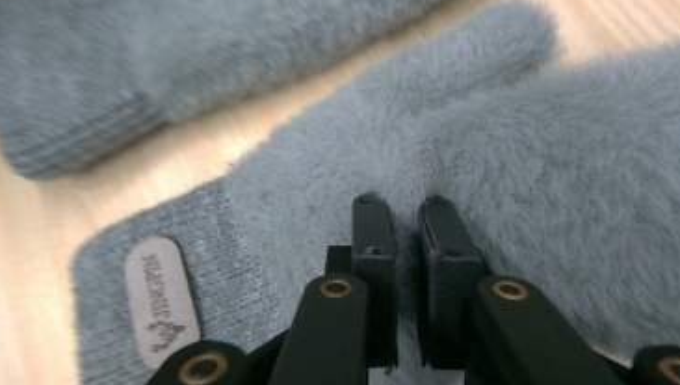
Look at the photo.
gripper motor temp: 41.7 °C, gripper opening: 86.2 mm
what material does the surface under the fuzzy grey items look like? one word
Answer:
Wood
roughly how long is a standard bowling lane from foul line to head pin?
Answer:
It's 60 feet, or about 18.3 m.
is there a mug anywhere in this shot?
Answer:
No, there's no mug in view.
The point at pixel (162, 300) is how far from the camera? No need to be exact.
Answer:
Around 5 inches.
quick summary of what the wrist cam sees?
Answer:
Black gripper fingers are over a fuzzy grey mitten or glove with an oval tag on its cuff, with another grey knit piece beside it on a light wood surface.
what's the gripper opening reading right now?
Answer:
86.2 mm
